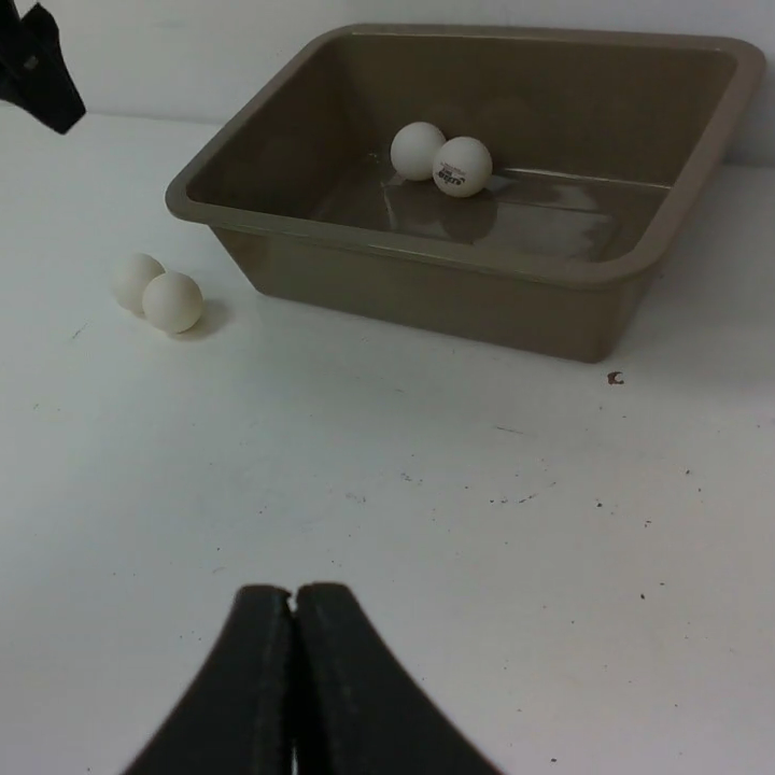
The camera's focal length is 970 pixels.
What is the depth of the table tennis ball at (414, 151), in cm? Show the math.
Actual size: about 4.0 cm
Edges: (404, 177), (426, 123)
Size in the image = sqrt((426 - 404)^2 + (177 - 123)^2) = 58 px
Distance = focal length * actual size / size in the image = 970 * 4.0 / 58 = 66.9 cm
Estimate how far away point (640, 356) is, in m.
0.54
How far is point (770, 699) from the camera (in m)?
0.40
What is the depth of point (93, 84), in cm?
91.4
